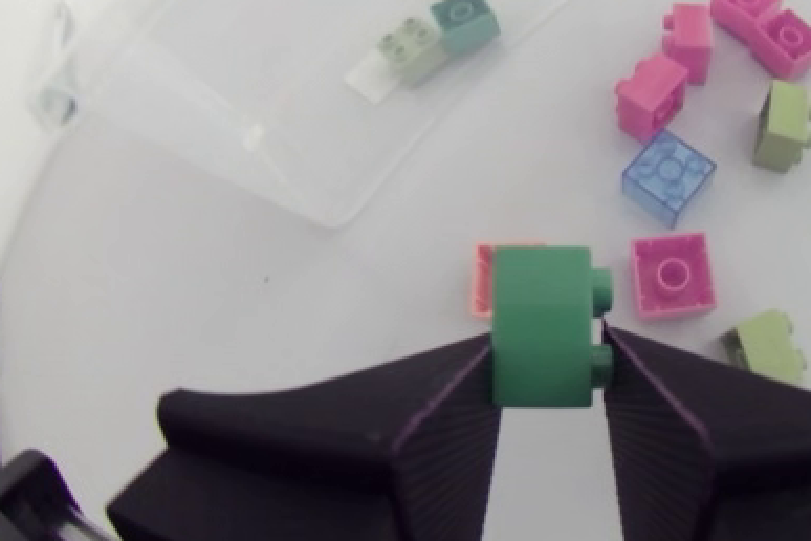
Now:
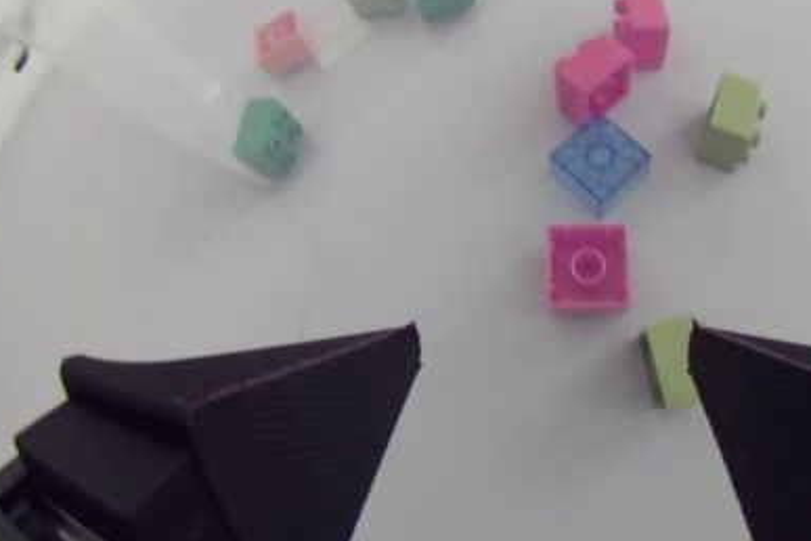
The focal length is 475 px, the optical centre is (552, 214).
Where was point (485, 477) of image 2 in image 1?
[590, 488]
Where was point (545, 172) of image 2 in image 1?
[617, 190]
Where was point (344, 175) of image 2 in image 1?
[413, 210]
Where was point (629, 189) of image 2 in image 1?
[699, 198]
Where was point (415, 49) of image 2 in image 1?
[466, 80]
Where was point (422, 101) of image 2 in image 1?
[482, 131]
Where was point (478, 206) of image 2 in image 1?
[555, 228]
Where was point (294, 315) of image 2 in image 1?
[377, 353]
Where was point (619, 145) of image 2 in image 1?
[686, 158]
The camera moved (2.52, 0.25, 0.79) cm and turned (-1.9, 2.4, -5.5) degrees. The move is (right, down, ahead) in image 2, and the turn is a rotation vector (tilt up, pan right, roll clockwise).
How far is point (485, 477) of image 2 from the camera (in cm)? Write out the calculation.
Match in image 1: (590, 488)
Lens distortion: too large to triangulate
Estimated depth ≈ 17.1 cm
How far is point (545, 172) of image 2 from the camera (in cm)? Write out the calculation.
Match in image 1: (617, 190)
Lens distortion: small
With the camera's turn undone = (617, 190) rotated by (1.9, -2.4, 5.5) degrees = (600, 180)
Parallax in x = 600 − 545 = 55 px
Pixels from centre = 600 − 552 = 48 px
Depth = (focal length × move right − pixels from centre × move ahead) / parallax = (475 × 2.52 − 48 × 0.79) / 55 = (1197 − 37.92) / 55 = 1159.08 / 55 = 21.1 cm
